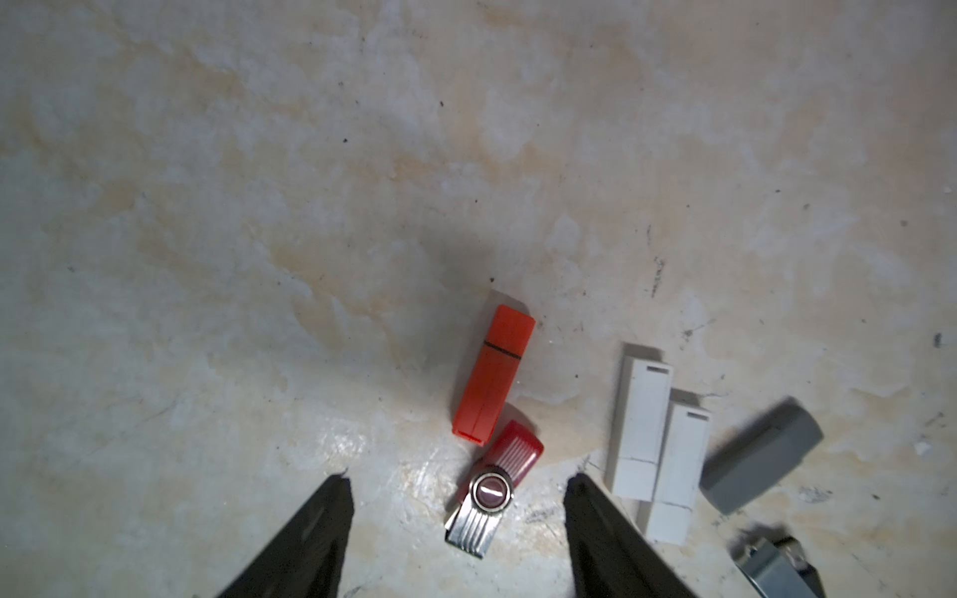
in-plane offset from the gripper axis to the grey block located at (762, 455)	right by 5.0 inches, down by 1.2 inches
